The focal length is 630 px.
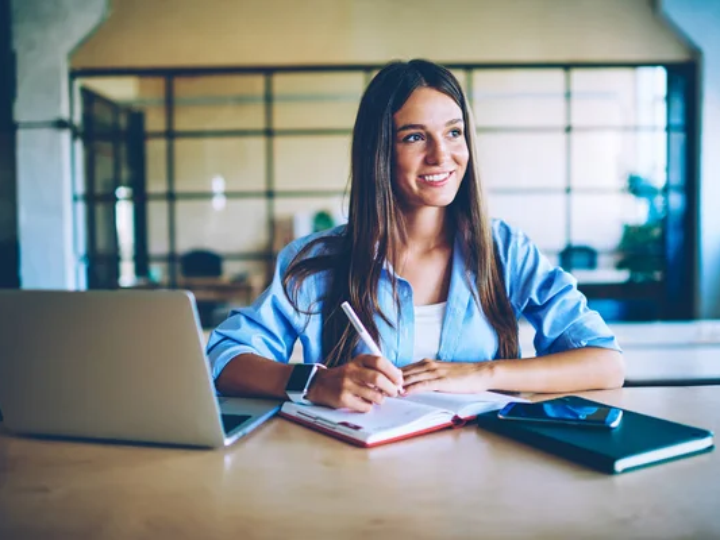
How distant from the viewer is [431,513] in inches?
26.8

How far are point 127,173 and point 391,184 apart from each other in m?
6.78

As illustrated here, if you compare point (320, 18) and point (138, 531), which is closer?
point (138, 531)

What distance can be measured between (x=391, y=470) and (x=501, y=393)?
1.59 feet

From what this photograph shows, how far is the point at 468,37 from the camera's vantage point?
6606 millimetres

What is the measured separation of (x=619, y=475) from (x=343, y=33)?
21.3ft

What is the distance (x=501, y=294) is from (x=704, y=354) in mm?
1146

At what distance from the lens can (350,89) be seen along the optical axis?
305 inches

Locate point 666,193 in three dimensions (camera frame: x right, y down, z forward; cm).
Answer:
(337, -84, 682)

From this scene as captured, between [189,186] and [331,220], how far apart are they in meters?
1.79

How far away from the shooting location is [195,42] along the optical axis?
6.70 m

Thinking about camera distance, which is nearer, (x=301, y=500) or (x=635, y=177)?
(x=301, y=500)

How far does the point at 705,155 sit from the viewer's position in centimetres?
641

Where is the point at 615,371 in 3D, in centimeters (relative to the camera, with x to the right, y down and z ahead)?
(52, 21, 127)

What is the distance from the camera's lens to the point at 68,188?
671 centimetres

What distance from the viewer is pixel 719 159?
21.0 feet

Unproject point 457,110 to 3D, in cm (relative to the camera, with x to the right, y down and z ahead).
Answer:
(24, -39, 153)

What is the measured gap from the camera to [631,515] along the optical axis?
67 cm

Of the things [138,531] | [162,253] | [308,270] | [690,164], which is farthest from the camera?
[162,253]

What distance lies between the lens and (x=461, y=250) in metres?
1.56

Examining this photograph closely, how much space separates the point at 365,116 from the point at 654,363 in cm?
131

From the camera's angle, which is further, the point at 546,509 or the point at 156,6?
the point at 156,6

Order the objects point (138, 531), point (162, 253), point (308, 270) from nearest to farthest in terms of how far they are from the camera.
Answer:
point (138, 531), point (308, 270), point (162, 253)
